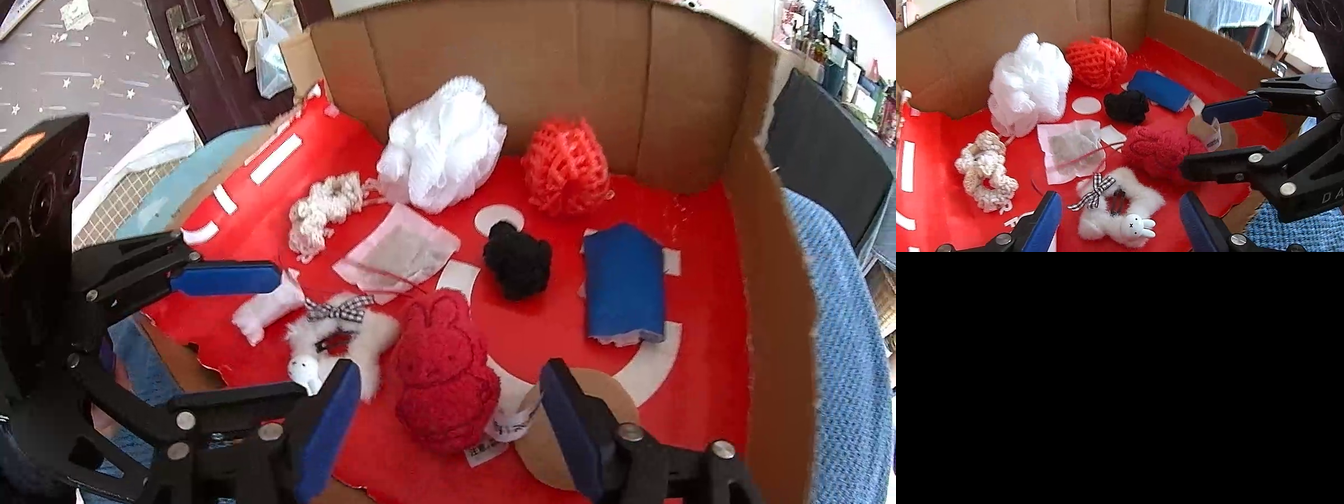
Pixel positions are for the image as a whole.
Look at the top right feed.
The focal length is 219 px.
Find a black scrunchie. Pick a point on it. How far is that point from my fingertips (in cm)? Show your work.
Where the fingertips would meet: pixel (1118, 196), depth ≈ 13.1 cm
Black scrunchie: pixel (1127, 106), depth ≈ 20.6 cm
Forward = object depth - fingertip depth = 20.6 - 13.1 = 7.5 cm
Right of the fingertips ≈ 0.8 cm
Down from the fingertips ≈ -6.6 cm
Total distance = sqrt(forward^2 + right^2 + down^2) = sqrt(7.5^2 + 0.8^2 + (-6.6)^2) = 10.0 cm
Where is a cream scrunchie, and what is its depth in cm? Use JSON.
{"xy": [987, 171], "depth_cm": 14.1}
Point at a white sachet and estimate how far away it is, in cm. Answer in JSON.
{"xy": [1070, 150], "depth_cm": 17.9}
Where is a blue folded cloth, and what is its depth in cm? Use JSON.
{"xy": [1164, 89], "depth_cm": 24.3}
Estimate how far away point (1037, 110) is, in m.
0.185
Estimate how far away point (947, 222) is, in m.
0.121
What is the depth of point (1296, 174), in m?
0.071
